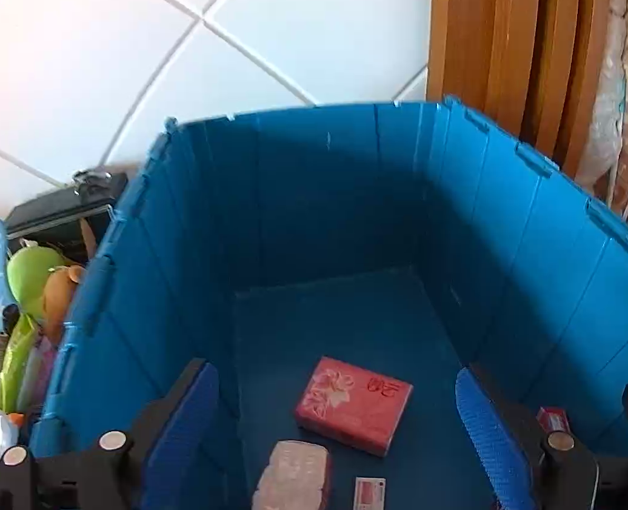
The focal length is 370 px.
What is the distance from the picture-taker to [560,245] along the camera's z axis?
0.29 metres

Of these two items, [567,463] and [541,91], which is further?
[541,91]

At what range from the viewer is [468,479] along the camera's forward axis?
34.4 centimetres

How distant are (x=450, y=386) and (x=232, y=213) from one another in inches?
15.34

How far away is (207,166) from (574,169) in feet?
3.03

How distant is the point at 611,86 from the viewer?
0.67 m

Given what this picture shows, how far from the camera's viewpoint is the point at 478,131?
40.3cm

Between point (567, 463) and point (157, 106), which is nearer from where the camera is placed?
point (567, 463)

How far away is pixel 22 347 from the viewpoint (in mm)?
350

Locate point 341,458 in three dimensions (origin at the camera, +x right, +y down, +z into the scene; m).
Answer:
(0.030, 0.234, 0.382)

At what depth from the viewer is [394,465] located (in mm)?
370

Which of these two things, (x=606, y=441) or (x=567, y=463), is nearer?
(x=567, y=463)

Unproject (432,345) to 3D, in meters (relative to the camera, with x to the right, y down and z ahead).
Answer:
(0.170, 0.130, 0.505)

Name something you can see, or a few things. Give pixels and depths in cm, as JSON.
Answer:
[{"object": "blue crate", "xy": [547, 232], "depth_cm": 30.5}]

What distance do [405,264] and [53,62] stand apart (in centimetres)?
74.9

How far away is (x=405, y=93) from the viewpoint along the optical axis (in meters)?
0.74

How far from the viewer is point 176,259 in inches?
13.40

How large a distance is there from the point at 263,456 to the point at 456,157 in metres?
0.45
